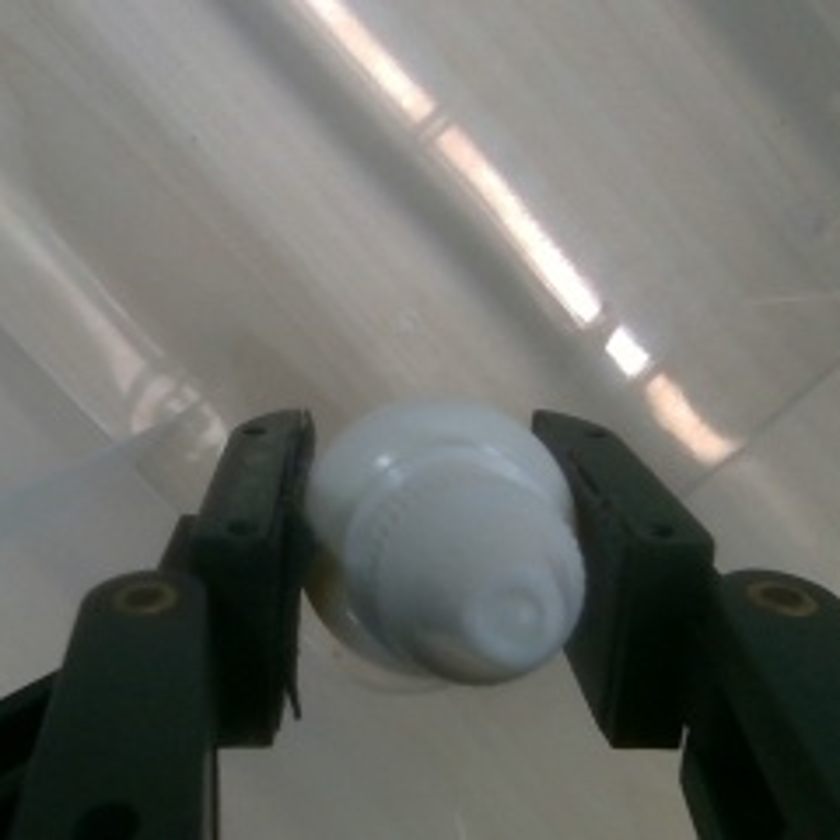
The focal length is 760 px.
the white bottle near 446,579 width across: 0.03 m
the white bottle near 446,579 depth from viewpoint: 0.07 m
